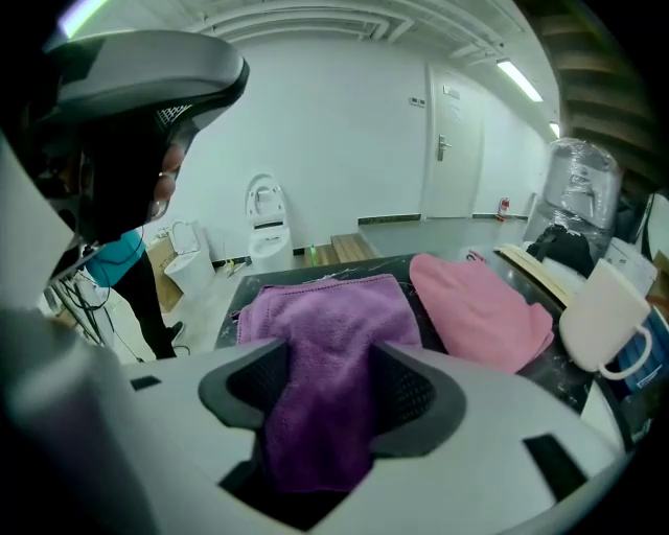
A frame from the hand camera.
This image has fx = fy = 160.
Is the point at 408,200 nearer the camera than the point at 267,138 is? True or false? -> False.
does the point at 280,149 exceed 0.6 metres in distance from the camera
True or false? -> True.
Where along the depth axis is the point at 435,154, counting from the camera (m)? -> 1.51 metres.
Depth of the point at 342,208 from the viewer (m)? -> 1.76 metres.
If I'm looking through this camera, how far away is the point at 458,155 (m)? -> 1.52 metres.
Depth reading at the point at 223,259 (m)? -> 1.80 metres.
